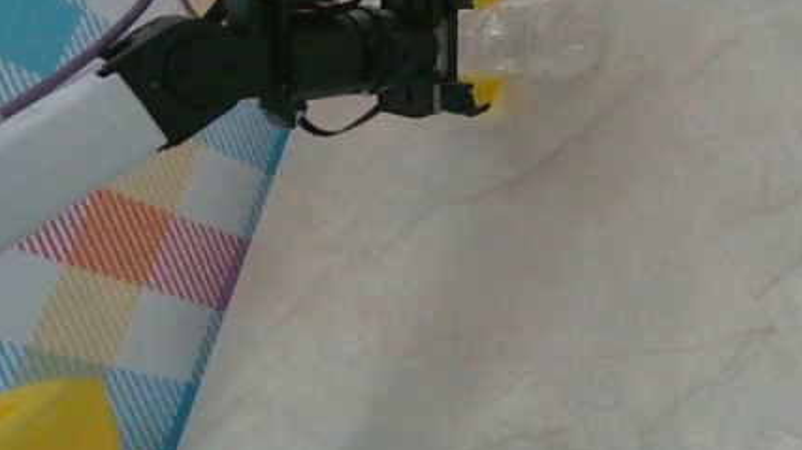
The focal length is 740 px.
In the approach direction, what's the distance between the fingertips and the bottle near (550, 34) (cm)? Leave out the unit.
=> 42.6
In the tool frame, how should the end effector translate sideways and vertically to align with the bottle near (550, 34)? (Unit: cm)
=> right: 5.3, then down: 9.4
